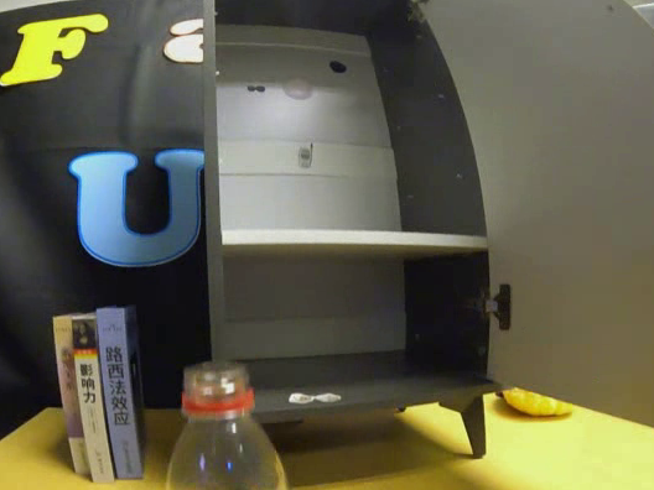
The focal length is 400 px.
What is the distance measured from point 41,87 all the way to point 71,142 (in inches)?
9.05

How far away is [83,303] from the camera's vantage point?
69.3 cm

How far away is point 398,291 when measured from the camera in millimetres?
746

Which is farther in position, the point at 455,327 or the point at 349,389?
the point at 455,327

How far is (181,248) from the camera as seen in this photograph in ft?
2.573

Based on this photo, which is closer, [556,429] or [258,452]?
[258,452]

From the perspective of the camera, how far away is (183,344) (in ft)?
2.462

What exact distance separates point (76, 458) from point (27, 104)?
0.903 m

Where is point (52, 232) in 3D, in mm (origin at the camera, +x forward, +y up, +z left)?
(693, 57, 567)

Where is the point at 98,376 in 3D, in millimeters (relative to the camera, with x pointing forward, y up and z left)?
(379, -169, 263)

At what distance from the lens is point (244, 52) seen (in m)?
0.755

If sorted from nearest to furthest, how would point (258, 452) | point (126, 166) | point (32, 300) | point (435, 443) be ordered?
point (258, 452) < point (435, 443) < point (32, 300) < point (126, 166)

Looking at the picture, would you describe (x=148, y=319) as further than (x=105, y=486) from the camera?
Yes

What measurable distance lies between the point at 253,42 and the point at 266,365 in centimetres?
75.6

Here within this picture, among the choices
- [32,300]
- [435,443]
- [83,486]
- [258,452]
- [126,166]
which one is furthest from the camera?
[126,166]

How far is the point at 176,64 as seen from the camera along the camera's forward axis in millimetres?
882

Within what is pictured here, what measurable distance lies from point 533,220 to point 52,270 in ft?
2.787

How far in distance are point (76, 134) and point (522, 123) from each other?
33.95 inches

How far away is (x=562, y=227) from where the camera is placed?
1.226ft

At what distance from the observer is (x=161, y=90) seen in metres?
0.850

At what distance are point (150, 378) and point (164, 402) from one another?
69 millimetres

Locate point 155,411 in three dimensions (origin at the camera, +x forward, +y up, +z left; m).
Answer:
(0.678, -0.380, 0.340)

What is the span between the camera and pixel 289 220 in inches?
27.84
